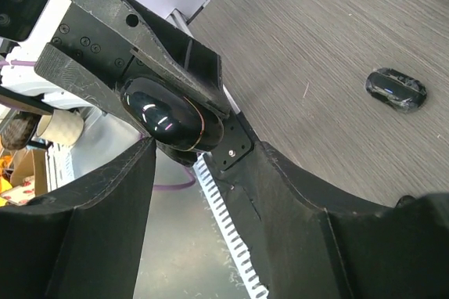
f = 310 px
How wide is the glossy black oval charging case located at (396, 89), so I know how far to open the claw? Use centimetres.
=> 3.9 cm.
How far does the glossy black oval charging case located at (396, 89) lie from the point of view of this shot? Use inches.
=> 13.7 in.
